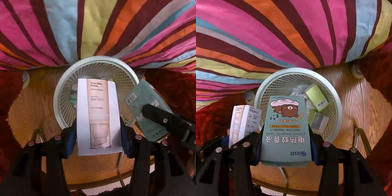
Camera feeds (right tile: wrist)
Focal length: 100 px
With the gripper opened to 8.2 centimeters, will the teal mosquito-liquid box located at [286, 131] fit between the fingers? Reply YES or NO.
Answer:
YES.
Quick one: depth of the white box located at [242, 122] in cm?
Answer:
13.7 centimeters.
